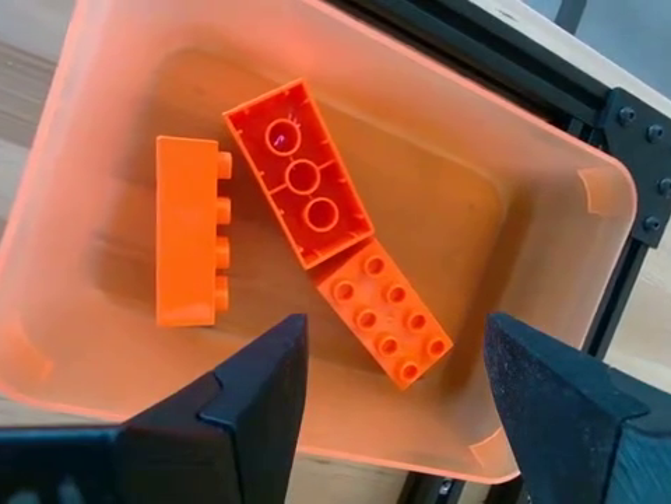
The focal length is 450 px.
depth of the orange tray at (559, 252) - 8 in
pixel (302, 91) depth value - 7 in
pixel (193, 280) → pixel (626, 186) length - 6 in
